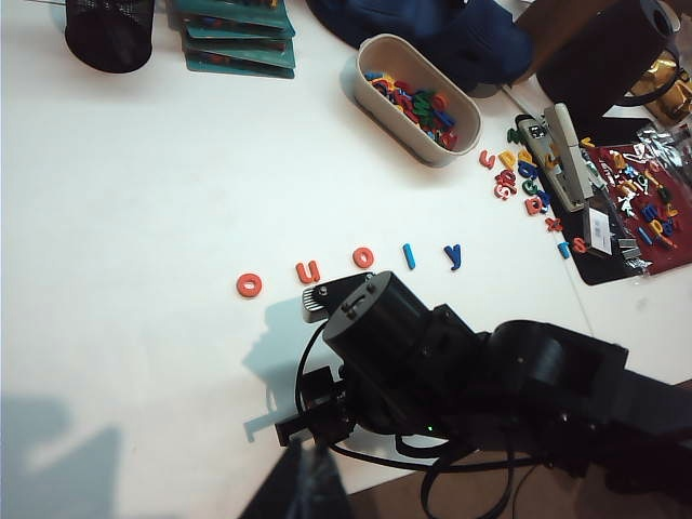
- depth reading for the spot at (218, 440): 429 mm
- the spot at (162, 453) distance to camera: 408 mm
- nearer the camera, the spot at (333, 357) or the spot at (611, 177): the spot at (333, 357)
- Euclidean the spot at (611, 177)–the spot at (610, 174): 6 mm
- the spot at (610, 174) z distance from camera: 799 mm
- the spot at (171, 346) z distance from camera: 442 mm
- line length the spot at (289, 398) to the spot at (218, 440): 72 mm
